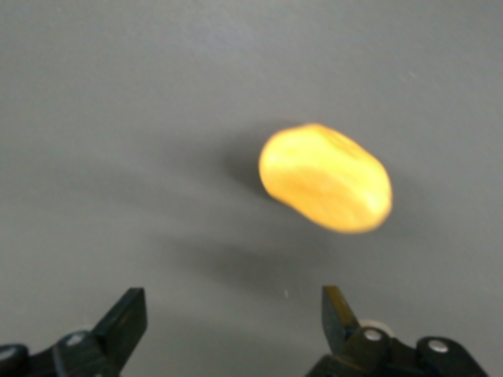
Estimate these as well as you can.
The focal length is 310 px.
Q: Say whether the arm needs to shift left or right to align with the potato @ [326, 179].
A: Right.
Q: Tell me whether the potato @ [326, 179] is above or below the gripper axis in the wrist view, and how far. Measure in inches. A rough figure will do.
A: 3 in up.
